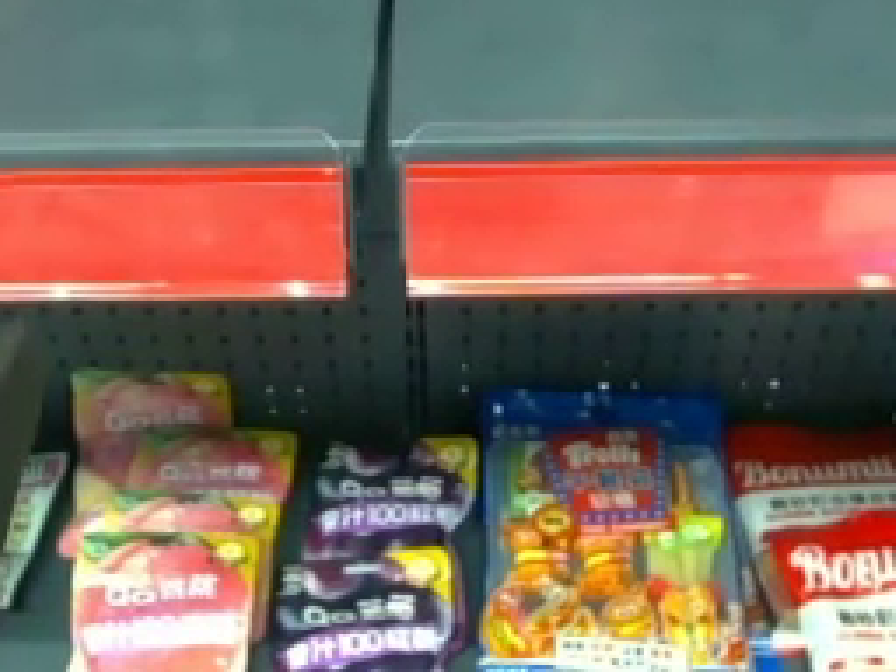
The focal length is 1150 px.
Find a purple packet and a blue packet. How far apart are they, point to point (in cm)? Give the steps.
Purple packet: pixel (362, 610), depth ≈ 69.2 cm
Blue packet: pixel (610, 579), depth ≈ 68.1 cm
Difference across the image ≈ 14.9 cm
Depth difference = 69.2 - 68.1 = 1.1 cm
Total distance = √(difference across the image² + depth difference²) = √(14.9² + 1.1²) = 14.9 cm
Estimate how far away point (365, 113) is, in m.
0.36
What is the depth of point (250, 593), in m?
0.68
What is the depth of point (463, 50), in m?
0.39
